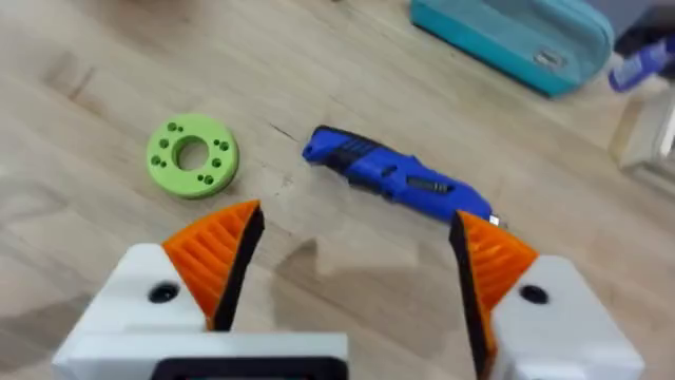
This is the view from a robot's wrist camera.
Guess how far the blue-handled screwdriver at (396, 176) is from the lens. Approximately 38.8 centimeters.
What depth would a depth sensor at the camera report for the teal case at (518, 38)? Roughly 43.7 centimeters from the viewpoint.
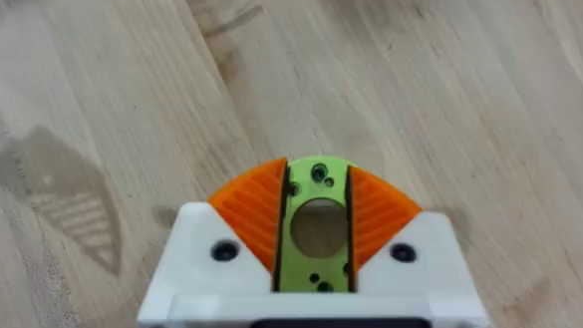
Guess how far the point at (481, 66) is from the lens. Approximately 25.3 centimeters.
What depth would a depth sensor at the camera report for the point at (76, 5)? Roughly 25.4 centimeters from the viewpoint.
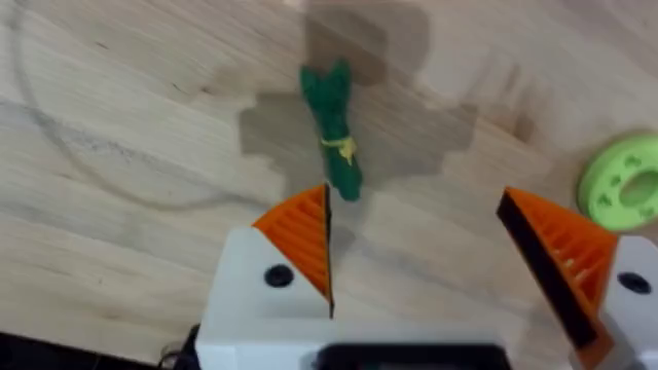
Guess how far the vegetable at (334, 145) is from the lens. Approximately 27.7 centimeters.
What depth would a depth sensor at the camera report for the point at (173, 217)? Roughly 31.0 centimeters from the viewpoint.
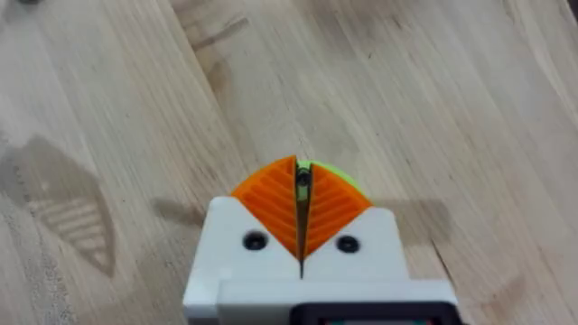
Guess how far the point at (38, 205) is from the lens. Approximately 21.3 centimeters.
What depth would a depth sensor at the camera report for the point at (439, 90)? Roughly 24.4 centimeters from the viewpoint.
